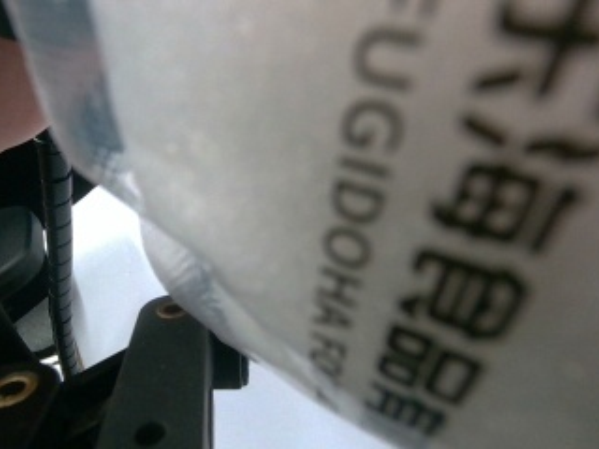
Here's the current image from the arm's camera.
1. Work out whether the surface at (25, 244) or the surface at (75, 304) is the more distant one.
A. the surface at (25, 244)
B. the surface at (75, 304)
B
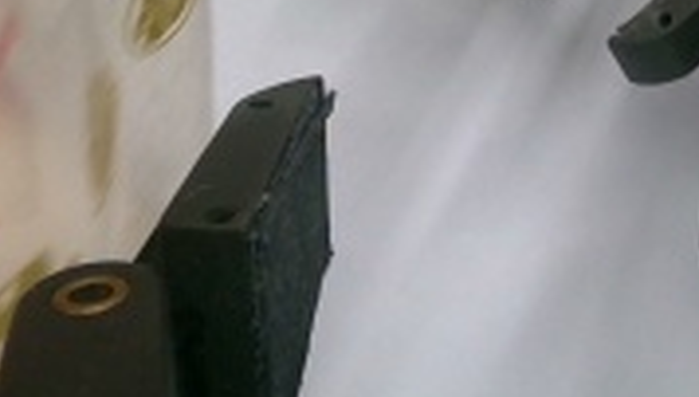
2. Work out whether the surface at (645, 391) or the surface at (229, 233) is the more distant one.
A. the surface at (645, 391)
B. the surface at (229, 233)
A
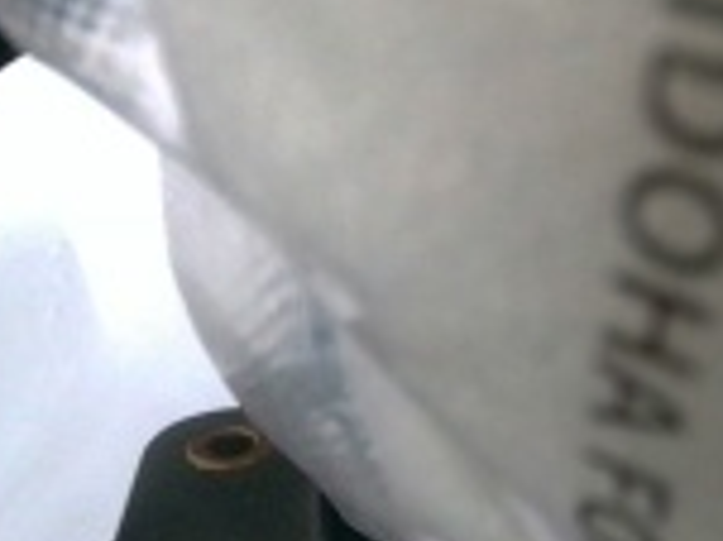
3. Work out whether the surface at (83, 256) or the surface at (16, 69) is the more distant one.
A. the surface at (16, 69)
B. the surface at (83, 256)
A
